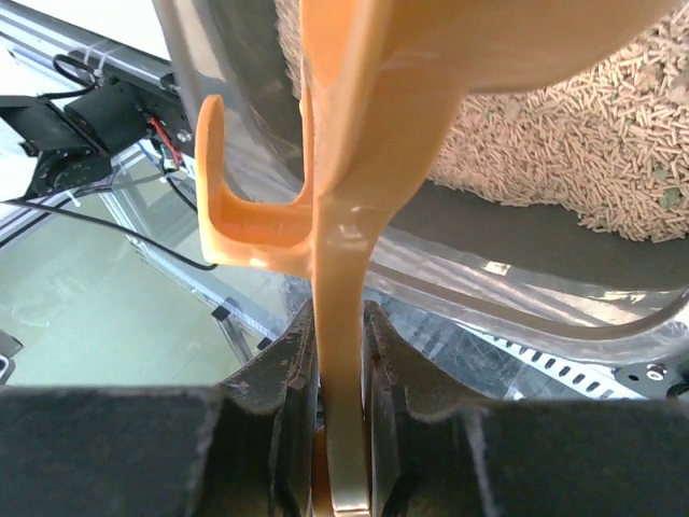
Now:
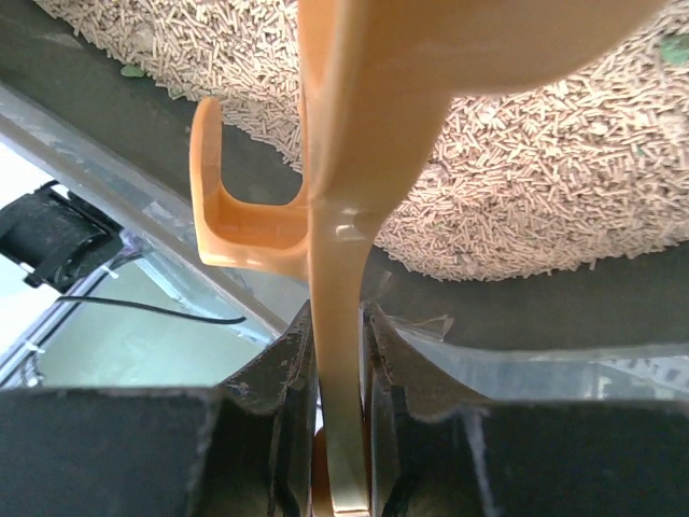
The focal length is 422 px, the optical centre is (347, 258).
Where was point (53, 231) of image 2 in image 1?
[47, 140]
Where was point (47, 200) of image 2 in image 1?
[45, 109]
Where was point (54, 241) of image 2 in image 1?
[46, 151]
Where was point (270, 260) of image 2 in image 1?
moved
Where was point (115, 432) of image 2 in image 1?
on the gripper
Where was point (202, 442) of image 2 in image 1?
on the gripper
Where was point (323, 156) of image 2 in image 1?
moved
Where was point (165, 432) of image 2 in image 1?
on the gripper
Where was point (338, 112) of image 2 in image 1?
moved
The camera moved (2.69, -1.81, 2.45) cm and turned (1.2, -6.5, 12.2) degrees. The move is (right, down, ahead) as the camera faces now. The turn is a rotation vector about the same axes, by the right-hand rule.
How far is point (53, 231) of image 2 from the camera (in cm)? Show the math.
Match in image 1: (47, 140)
Lens distortion: small
Without the rotation = (47, 140) rotated by (-1.2, 6.5, -12.2) degrees = (99, 214)
Shift in x = 99 - 53 = 46 px
Pixels from centre = 99 - 347 = -248 px
Depth = (focal length * move right - pixels from centre * move ahead) / shift = (422 * 2.69 - (-248) * 2.45) / 46 = (1135.18 - (-607.6)) / 46 = 1742.78 / 46 = 37.9 cm
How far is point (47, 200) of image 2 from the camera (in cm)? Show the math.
Match in image 1: (45, 109)
Lens distortion: small
Without the rotation = (45, 109) rotated by (-1.2, 6.5, -12.2) degrees = (92, 186)
Shift in x = 92 - 47 = 45 px
Pixels from centre = 92 - 347 = -255 px
Depth = (focal length * move right - pixels from centre * move ahead) / shift = (422 * 2.69 - (-255) * 2.45) / 45 = (1135.18 - (-624.75)) / 45 = 1759.93 / 45 = 39.1 cm
